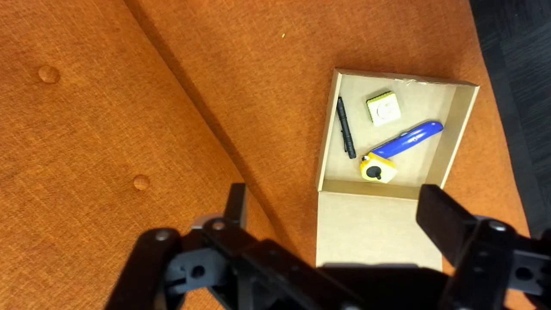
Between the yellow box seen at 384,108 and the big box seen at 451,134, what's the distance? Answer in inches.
I'd say 5.6 in.
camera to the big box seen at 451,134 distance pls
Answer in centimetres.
The camera is 60.8 cm from the big box seen at 451,134.
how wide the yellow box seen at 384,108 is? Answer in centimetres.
Somewhere near 5.3 cm.
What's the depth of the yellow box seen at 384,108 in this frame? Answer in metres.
0.597 m or so.
